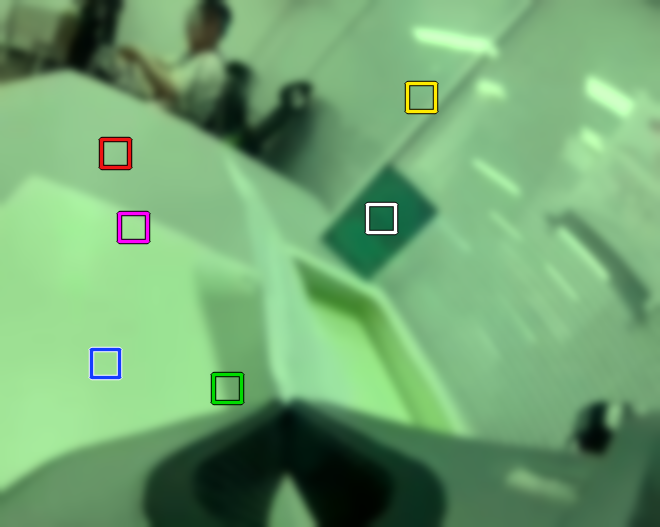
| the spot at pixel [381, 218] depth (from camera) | 24.2 inches. |
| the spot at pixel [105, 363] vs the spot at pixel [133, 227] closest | The spot at pixel [105, 363]. |
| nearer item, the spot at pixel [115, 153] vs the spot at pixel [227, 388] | The spot at pixel [227, 388]. |
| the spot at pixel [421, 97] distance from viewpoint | 34.8 inches. |
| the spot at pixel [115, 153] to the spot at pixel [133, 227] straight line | 7.5 inches. |
